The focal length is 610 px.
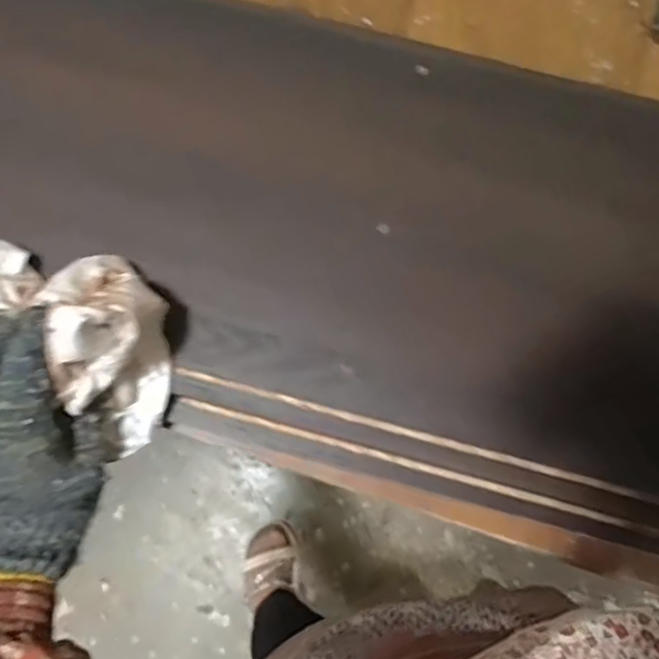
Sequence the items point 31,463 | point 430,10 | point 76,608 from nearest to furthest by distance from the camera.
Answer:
1. point 31,463
2. point 430,10
3. point 76,608

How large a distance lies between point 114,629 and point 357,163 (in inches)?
40.92

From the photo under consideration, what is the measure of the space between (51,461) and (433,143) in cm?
31.2

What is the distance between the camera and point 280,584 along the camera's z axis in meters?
1.146

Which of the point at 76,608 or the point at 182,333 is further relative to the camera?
the point at 76,608

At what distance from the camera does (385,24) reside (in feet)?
1.504

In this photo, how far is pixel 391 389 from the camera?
1.226 feet

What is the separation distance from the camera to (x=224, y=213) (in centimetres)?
40.2

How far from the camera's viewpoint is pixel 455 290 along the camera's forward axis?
412 mm

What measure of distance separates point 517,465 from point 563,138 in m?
0.221

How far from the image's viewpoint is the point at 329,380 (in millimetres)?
376

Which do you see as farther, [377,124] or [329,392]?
[377,124]

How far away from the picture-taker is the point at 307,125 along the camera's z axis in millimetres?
425

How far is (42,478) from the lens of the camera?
1.058ft

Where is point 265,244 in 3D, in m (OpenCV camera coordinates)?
(-0.043, -0.058, 0.406)

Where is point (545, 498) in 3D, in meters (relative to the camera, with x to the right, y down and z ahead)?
(0.126, 0.096, 0.368)

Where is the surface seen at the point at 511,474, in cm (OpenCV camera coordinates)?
(10.6, 8.2, 36.8)

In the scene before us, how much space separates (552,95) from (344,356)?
0.232m

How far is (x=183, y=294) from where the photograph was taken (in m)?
0.385

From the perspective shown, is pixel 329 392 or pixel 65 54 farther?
pixel 65 54

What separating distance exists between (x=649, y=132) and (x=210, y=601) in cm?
107.4

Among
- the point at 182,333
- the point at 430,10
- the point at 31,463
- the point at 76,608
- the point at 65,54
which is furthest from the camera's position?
the point at 76,608
